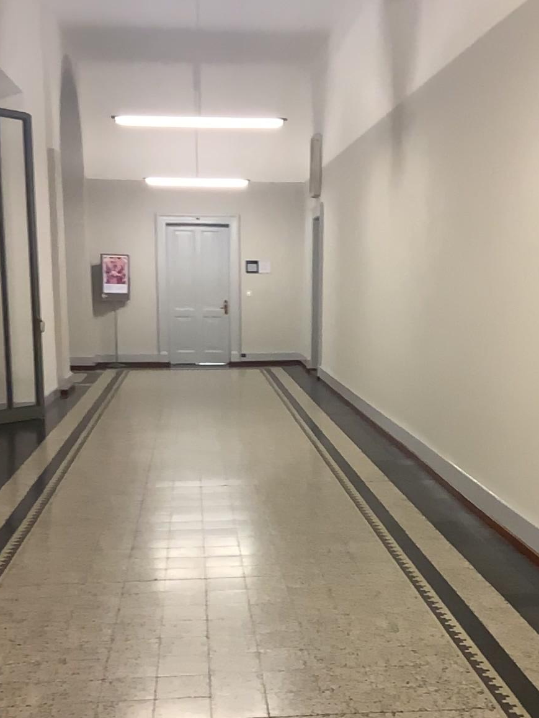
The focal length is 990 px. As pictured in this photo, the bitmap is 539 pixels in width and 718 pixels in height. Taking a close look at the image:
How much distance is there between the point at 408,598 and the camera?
4525 mm

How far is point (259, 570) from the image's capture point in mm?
4932

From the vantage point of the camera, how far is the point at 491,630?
13.5ft

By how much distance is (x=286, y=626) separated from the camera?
165 inches

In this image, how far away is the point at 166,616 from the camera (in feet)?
14.1
